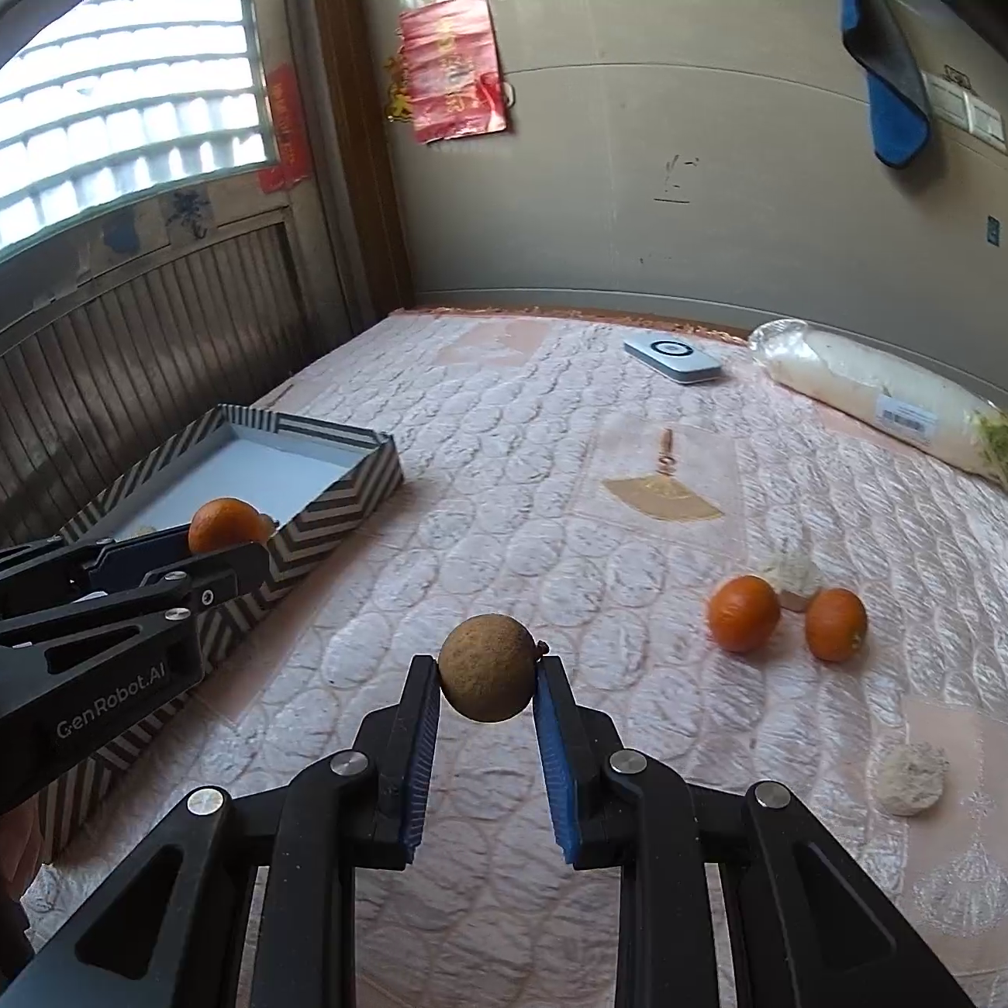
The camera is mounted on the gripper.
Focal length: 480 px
[request] How far apart, point to point, are the small brown fruit at (488, 659) and the striped tray at (319, 526)? [m]
[reply] Close to 0.171 m.
[request] Teleop here, how wide is the small brown fruit at (488, 659) so I can set the jaws? [m]
[reply] Around 0.024 m, I'd say.
[request] I'd like the distance from the camera to the small brown fruit at (488, 659). [m]
[reply] 0.112 m from the camera.
